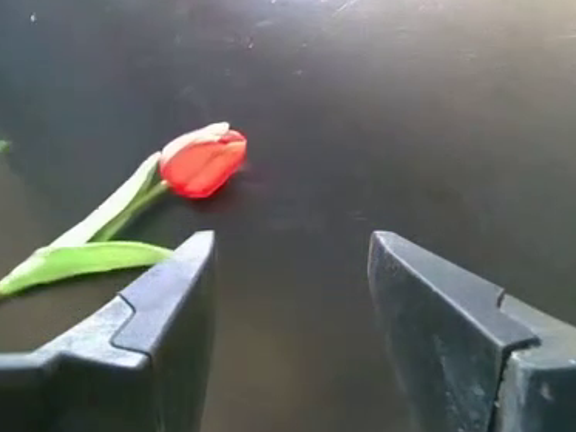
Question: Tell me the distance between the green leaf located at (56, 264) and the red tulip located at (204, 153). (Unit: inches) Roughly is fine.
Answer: about 4 inches

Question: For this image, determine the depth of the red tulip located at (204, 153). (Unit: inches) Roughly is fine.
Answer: about 10 inches

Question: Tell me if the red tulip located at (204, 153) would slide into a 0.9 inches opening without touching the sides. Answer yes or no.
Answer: no

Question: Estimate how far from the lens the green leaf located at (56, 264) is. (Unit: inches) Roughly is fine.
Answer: about 10 inches

